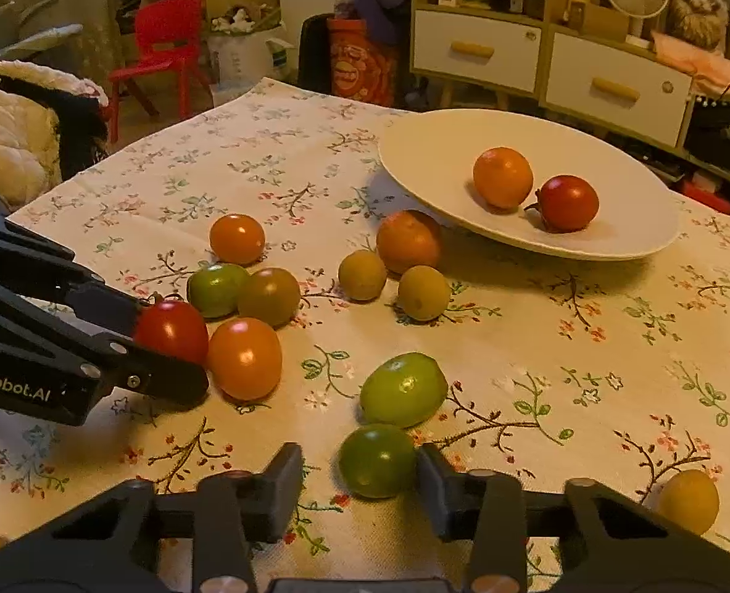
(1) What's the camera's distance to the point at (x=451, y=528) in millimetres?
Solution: Approx. 90mm
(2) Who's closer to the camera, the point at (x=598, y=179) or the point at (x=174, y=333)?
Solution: The point at (x=174, y=333)
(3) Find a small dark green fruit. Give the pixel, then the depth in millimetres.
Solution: (x=377, y=461), 146mm
